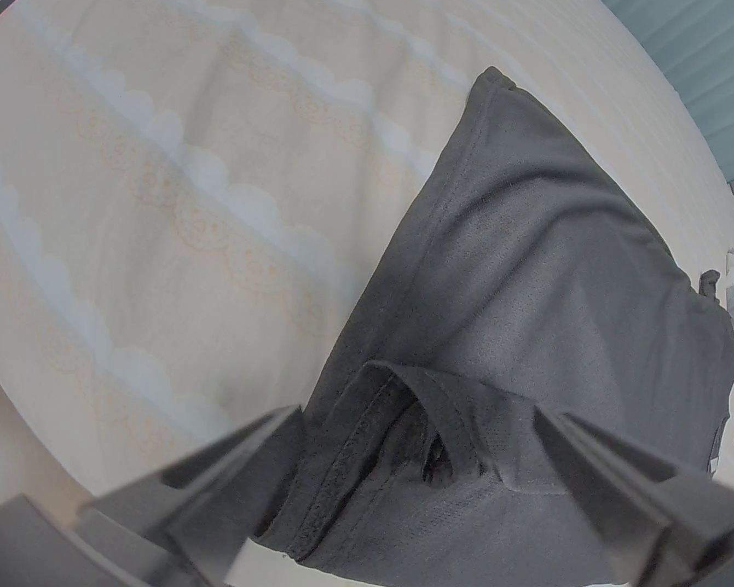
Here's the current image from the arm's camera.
How far into the scene is the point at (261, 349), counting from the camera?
=> about 105 mm
How far into the scene is the point at (478, 234), counting from the camera?
=> about 130 mm
How far into the scene is the point at (336, 418), counting from the camera?
=> about 107 mm
How far into the scene is the point at (474, 54), counting from the camera?
=> about 161 mm
How far into the scene is the point at (248, 262), counting from the camera?
=> about 108 mm
How far into the scene is the point at (467, 118), counting from the camera?
=> about 141 mm
Looking at this photo, what's the depth of the point at (648, 129)?
=> about 254 mm
Can you measure the point at (261, 349) to the point at (648, 129)?
=> about 550 mm
